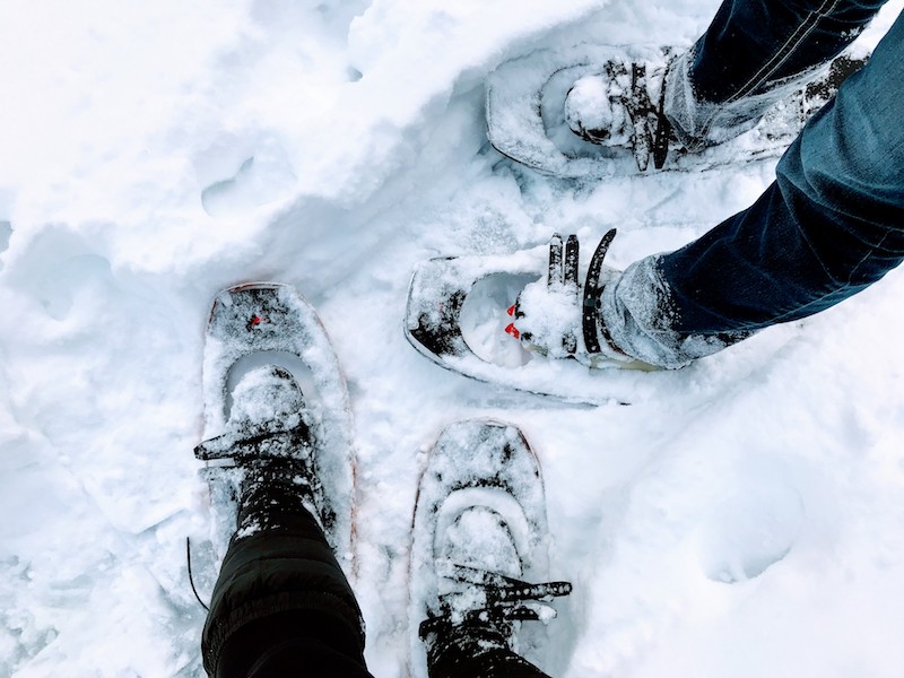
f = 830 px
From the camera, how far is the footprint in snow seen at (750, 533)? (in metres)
approximately 1.233 m

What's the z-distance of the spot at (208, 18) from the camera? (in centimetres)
approximately 133.1 cm

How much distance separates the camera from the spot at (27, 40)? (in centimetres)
approximately 133.2 cm

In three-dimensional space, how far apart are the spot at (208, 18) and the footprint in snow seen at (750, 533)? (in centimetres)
approximately 116.2 cm

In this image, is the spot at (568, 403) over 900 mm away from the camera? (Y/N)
Y

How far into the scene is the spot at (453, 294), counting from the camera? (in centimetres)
approximately 134.9 cm

